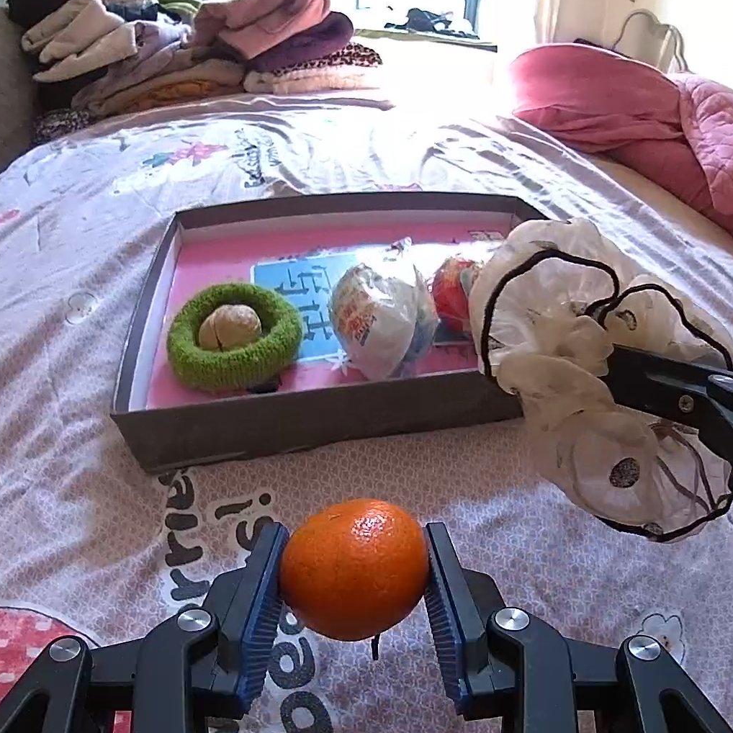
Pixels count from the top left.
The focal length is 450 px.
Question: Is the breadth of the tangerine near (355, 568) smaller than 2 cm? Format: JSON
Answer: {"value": false}

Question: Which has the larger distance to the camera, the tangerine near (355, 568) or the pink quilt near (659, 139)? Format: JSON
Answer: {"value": "pink quilt"}

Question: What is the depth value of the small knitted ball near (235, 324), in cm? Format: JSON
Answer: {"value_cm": 21.0}

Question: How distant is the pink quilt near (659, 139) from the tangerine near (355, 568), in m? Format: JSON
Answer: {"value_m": 0.927}

